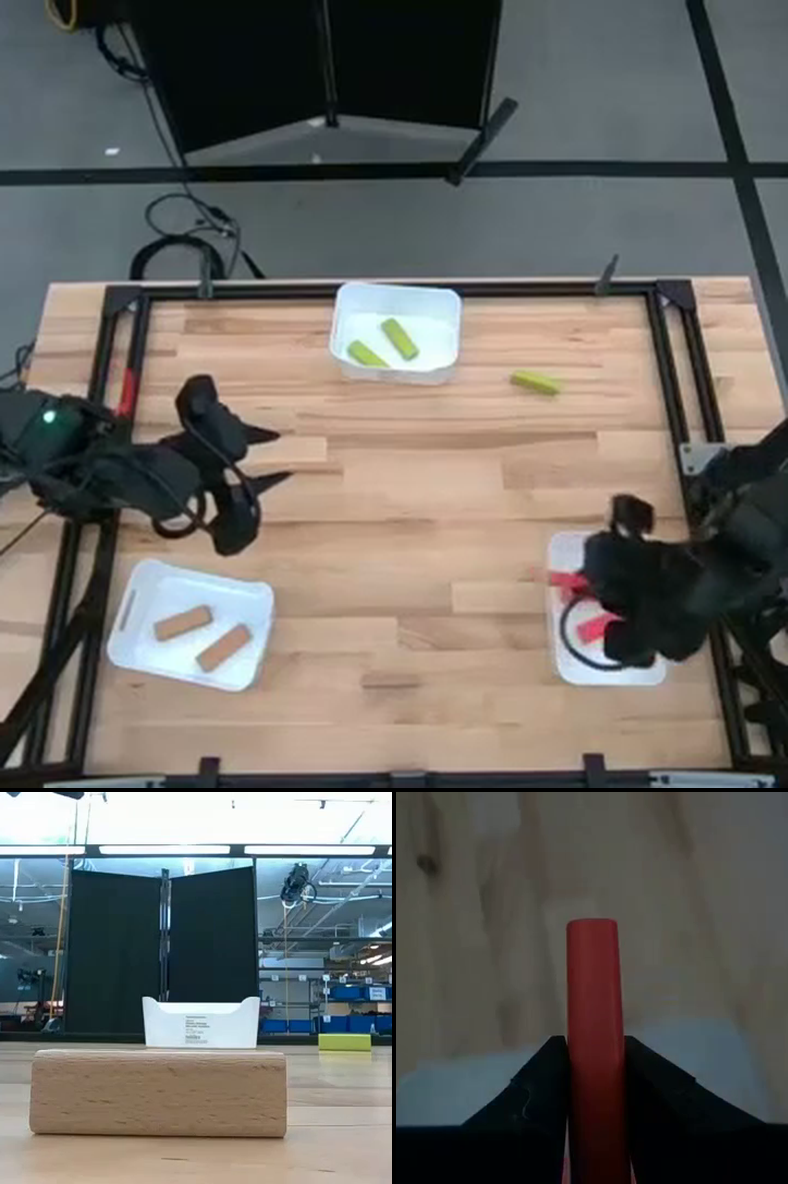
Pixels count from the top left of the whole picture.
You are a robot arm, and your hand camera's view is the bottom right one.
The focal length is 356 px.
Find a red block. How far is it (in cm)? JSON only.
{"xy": [592, 1009], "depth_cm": 8.8}
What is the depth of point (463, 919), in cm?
30.4
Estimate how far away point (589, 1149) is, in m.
0.080
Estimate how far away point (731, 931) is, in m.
0.292
